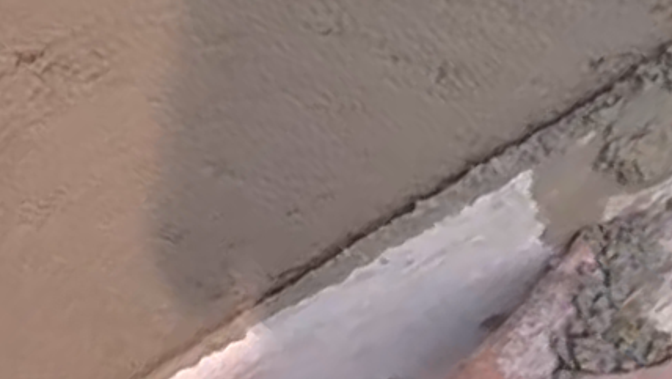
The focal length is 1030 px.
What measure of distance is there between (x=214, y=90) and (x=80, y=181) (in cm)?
6.1

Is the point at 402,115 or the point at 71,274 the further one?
the point at 71,274

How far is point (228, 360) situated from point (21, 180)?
11.9 cm

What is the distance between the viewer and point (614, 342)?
1.201 ft

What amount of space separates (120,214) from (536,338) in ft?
0.514

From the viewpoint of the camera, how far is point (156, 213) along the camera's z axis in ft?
1.230

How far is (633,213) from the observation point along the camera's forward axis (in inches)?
15.42

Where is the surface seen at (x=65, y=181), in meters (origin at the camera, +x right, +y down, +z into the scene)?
(-0.092, -0.002, 0.359)

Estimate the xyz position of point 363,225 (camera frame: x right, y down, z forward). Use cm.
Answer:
(1.1, 1.4, 39.4)

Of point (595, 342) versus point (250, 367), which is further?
point (250, 367)

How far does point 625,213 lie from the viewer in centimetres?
39.2

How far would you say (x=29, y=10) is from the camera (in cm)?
30.9

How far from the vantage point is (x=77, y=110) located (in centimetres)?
33.8

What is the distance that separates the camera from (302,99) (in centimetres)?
34.5

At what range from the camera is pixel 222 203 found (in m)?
0.376

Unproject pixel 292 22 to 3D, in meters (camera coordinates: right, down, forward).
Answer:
(-0.013, -0.051, 0.323)

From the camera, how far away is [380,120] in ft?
1.171

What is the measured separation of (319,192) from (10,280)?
0.122 m

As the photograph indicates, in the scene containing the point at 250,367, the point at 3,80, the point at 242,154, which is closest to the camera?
the point at 3,80

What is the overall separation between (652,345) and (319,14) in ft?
0.551

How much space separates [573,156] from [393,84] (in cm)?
7.5

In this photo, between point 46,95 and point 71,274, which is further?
point 71,274

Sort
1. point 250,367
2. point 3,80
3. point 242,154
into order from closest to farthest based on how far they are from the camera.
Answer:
point 3,80 < point 242,154 < point 250,367
